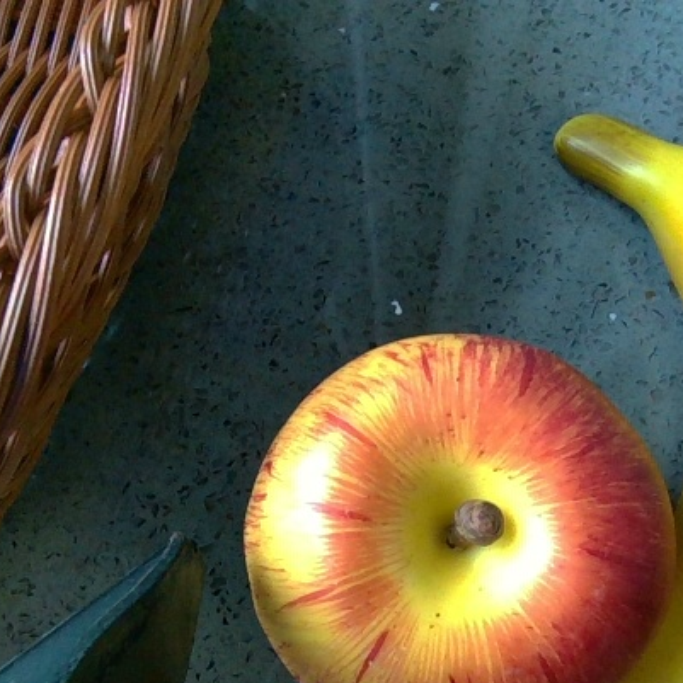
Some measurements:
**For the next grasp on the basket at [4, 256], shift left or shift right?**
left

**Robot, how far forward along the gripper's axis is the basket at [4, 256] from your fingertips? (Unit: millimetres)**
23 mm

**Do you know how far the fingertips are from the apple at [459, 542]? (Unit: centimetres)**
0.4 cm

